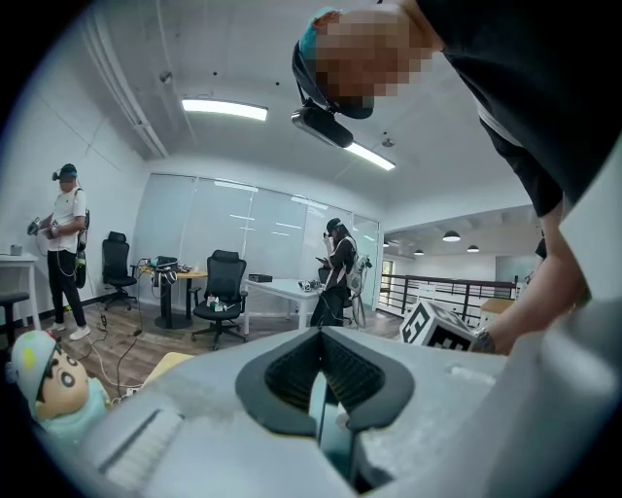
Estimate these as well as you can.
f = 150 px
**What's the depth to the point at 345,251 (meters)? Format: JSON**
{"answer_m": 1.42}

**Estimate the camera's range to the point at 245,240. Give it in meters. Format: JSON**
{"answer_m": 2.38}

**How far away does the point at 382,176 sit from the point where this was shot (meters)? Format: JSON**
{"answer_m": 3.25}

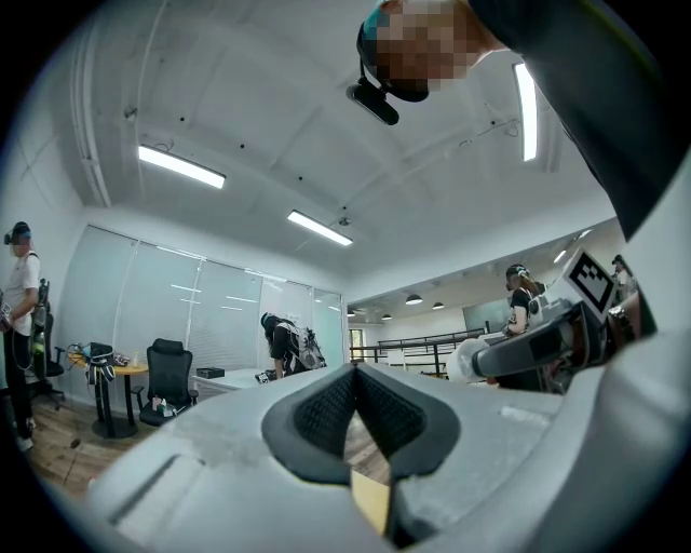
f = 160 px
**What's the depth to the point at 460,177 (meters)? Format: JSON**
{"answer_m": 2.41}

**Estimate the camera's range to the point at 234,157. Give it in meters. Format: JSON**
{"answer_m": 1.70}

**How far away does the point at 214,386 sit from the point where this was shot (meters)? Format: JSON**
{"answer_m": 1.10}

